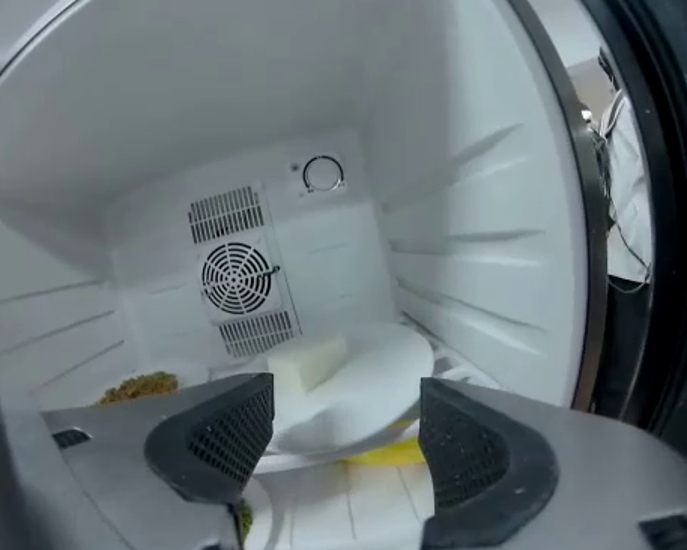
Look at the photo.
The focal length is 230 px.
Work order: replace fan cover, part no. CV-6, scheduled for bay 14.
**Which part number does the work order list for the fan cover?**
CV-6

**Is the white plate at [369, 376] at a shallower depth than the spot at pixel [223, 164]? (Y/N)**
Y

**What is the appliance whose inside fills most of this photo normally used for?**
It is normally used to keep food and drinks cold.

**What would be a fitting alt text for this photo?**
A gripper reaches into a small white fridge where a pale block sits on a white plate.

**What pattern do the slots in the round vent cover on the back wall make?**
Concentric rings crossed by spokes

